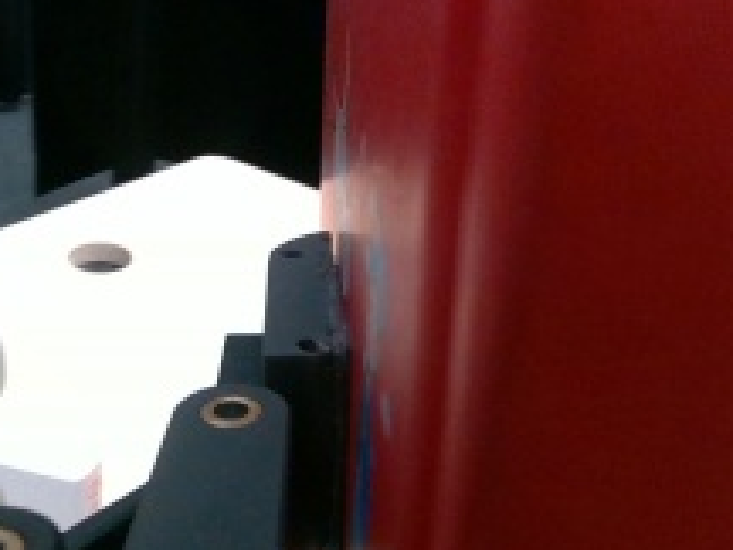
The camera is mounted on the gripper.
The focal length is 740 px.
[request] I'd like the distance from the camera to the point at [218, 256]. (Unit: centimeters) Roughly is fine. Don't use digits.
[reply] Fifty-nine centimetres
[request] The point at [113, 83] vs the point at [646, 344], which is nearer the lens?
[reply] The point at [646, 344]
[request] What's the distance to the point at [167, 69] from the camera position? (Unit: centimeters) Roughly is fine. Don't use digits.
[reply] One hundred seventy-seven centimetres
[request] What's the z-distance of the point at [18, 69] from the camera? (Unit: centimeters) Roughly is fine. Don't use digits.
[reply] Two hundred sixty-three centimetres
[request] Please report the distance between the lens and the point at [721, 86]. (Unit: centimeters) Roughly is fine. Don't use digits.
[reply] Four centimetres
[request] depth from camera for the point at [11, 307]
(Unit: centimeters) Roughly is fine. Don't use digits.
[reply] Forty-eight centimetres
